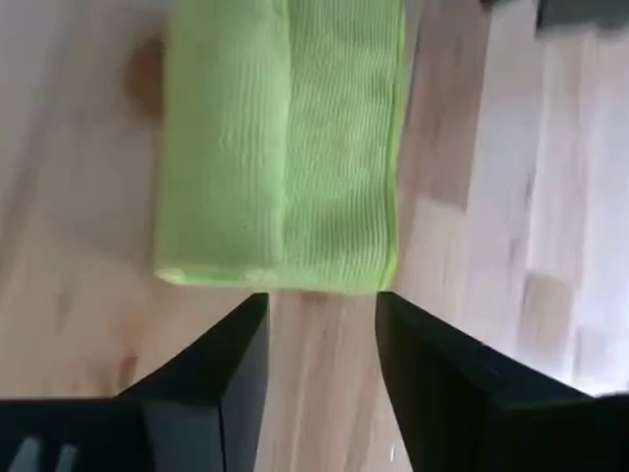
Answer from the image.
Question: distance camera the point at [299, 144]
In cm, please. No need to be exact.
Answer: 17 centimeters

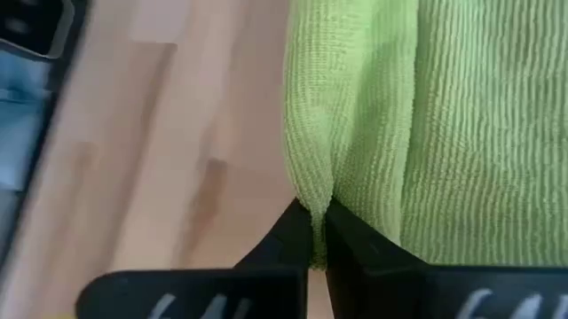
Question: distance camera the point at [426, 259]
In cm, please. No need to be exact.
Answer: 9 centimeters

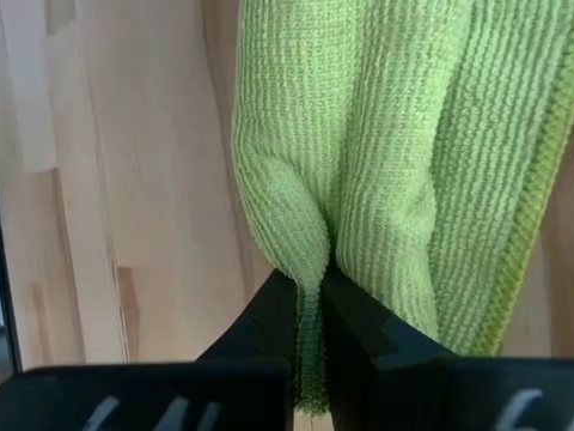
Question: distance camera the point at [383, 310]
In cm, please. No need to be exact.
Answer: 8 centimeters

